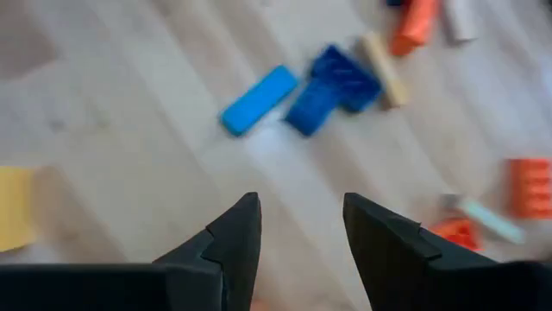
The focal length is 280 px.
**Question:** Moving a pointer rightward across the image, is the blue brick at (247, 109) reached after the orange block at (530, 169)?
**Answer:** No

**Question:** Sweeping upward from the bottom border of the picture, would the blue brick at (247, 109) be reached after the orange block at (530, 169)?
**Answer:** Yes

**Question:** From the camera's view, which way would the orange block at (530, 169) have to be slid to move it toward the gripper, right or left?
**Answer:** Left

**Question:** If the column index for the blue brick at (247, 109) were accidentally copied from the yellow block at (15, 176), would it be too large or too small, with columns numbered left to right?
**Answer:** Too small

